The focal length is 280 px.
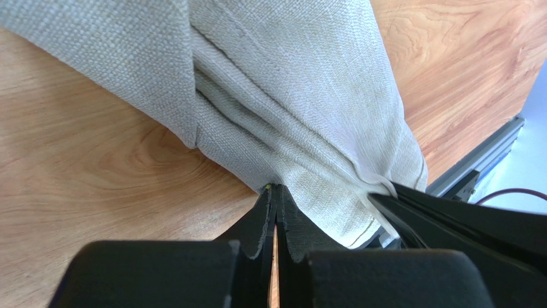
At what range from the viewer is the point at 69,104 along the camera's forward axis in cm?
8.1

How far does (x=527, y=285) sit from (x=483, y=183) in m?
0.52

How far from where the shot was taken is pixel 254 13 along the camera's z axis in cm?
10.5

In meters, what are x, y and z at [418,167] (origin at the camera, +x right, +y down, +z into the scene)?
(0.111, 0.008, 0.218)

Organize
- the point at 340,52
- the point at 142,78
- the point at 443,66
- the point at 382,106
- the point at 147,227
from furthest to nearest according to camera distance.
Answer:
the point at 443,66, the point at 382,106, the point at 340,52, the point at 147,227, the point at 142,78

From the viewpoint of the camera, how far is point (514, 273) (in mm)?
99

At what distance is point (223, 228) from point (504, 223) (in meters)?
0.13

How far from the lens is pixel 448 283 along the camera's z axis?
0.03m

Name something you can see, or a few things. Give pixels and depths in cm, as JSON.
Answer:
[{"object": "napkin", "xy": [289, 96], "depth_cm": 12.8}]

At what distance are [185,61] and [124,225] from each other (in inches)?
2.68

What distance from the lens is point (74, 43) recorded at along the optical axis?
74mm

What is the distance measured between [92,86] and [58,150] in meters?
0.02

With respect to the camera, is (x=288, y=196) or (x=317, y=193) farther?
(x=317, y=193)

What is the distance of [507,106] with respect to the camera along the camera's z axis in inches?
16.08

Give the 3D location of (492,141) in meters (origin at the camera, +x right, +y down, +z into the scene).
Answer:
(0.347, -0.024, 0.443)

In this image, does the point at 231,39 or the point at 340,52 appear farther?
the point at 340,52

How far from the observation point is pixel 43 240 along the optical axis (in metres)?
0.09

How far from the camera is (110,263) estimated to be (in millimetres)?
31
